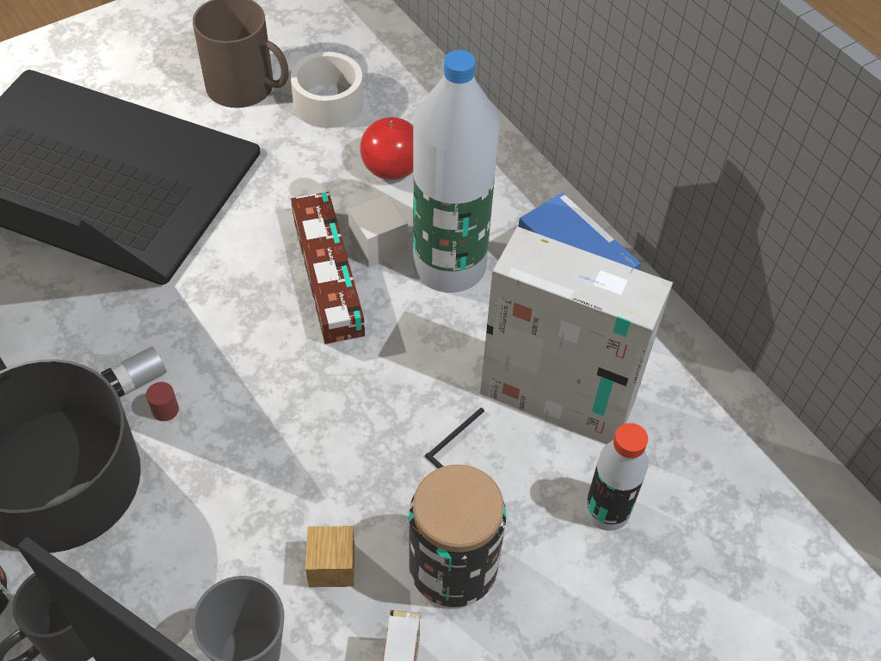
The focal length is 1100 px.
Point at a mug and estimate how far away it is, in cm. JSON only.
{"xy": [237, 60], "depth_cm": 139.3}
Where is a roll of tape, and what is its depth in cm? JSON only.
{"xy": [326, 74], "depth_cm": 147.4}
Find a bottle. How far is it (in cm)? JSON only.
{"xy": [618, 478], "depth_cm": 103.1}
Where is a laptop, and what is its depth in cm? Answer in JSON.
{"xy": [111, 176], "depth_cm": 136.4}
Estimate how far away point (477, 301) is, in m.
1.28
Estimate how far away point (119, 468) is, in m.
1.07
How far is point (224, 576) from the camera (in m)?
1.08
